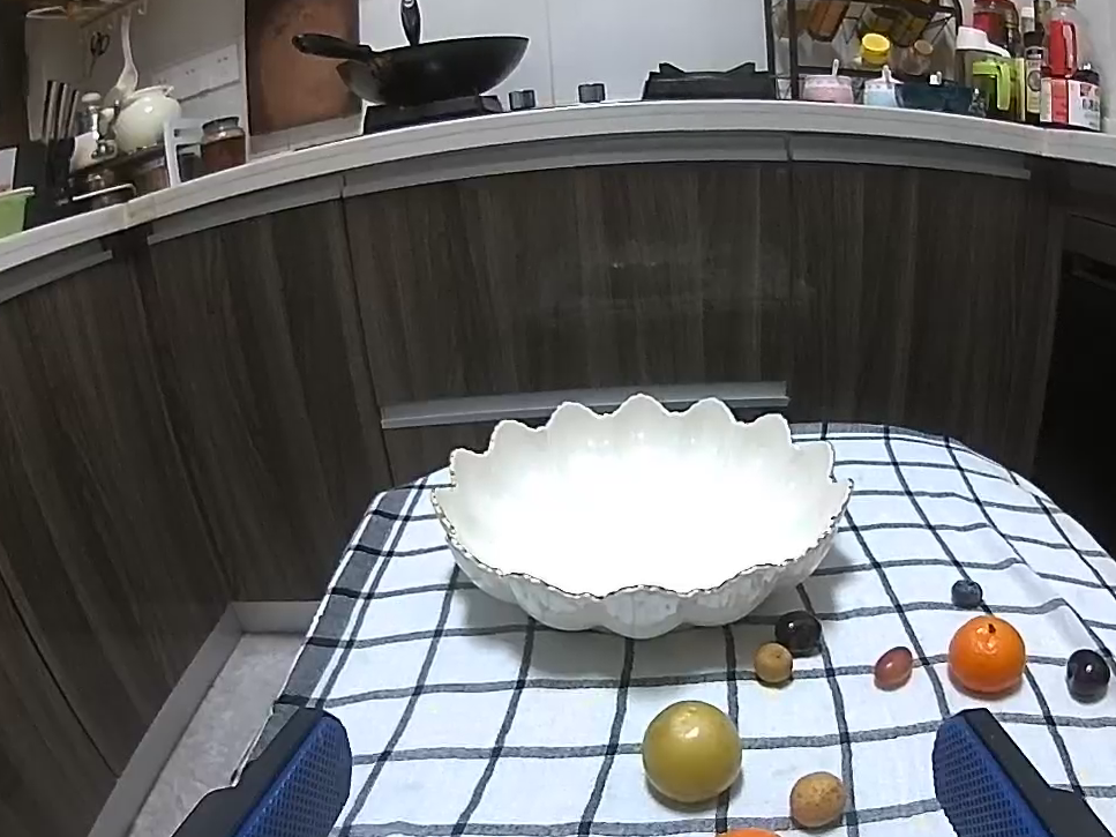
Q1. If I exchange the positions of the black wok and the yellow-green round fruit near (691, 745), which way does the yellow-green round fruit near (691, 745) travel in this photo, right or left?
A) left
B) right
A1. A)

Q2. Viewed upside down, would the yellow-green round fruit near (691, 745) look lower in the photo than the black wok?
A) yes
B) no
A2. B)

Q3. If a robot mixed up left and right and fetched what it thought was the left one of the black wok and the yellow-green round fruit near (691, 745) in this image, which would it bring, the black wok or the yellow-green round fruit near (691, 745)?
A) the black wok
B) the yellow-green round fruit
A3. B)

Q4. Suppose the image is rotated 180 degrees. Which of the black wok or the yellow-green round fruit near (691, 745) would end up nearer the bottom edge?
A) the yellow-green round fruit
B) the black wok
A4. B)

